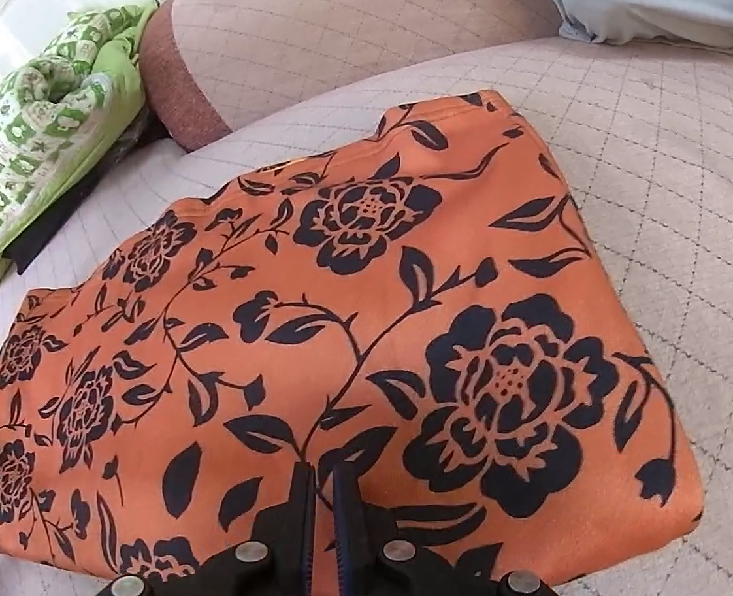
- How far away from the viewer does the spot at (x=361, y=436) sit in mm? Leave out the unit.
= 131
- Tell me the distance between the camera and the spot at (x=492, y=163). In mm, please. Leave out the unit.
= 183
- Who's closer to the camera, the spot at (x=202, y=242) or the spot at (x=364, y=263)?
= spot at (x=364, y=263)
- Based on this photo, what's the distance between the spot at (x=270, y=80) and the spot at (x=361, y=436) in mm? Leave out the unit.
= 472
